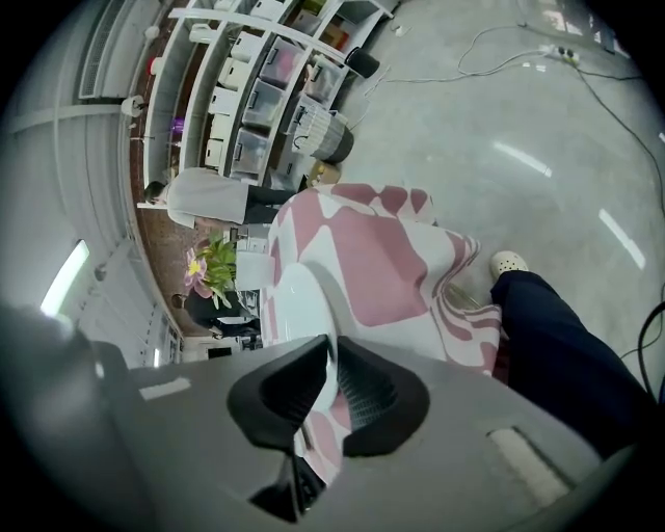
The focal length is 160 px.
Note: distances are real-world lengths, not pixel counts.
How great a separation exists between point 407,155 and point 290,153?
5.632ft

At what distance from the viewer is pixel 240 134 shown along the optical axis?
104.7cm

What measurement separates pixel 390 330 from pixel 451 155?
2.880 ft

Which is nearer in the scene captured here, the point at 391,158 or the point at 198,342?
the point at 391,158

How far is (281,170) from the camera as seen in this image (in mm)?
1953

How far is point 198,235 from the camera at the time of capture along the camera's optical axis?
2087 mm

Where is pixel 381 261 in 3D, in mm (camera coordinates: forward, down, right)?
(91, 0, 29)

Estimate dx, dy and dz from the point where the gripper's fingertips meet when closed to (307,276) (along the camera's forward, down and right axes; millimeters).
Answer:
(36, -39, -17)

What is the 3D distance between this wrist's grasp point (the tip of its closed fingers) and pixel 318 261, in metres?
0.07

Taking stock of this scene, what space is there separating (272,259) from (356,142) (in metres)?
1.31

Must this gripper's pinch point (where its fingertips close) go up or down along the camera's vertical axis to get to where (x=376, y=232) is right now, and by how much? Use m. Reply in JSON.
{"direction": "up", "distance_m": 0.072}

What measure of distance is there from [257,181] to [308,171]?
54.8 cm

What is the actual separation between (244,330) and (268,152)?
2.46 meters

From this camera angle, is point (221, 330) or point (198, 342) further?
point (198, 342)

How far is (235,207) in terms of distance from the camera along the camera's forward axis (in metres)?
1.05

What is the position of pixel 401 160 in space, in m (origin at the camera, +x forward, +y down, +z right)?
(0.782, -0.592, 0.396)

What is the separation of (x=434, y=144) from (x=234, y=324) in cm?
301.4

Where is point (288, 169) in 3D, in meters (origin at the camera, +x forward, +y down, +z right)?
(1.965, -1.284, -0.628)

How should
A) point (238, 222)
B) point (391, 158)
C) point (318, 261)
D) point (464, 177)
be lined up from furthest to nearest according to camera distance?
point (238, 222)
point (391, 158)
point (464, 177)
point (318, 261)

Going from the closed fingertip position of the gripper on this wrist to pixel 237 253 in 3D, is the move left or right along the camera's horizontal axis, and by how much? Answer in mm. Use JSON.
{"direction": "left", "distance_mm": 146}

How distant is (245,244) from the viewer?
202.8 cm

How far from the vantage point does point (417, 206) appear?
325 mm

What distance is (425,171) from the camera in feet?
2.21

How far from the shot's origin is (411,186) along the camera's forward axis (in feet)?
2.44

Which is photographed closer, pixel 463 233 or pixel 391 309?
pixel 391 309

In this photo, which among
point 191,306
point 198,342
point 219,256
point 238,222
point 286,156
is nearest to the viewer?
point 219,256

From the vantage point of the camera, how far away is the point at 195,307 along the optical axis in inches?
58.34
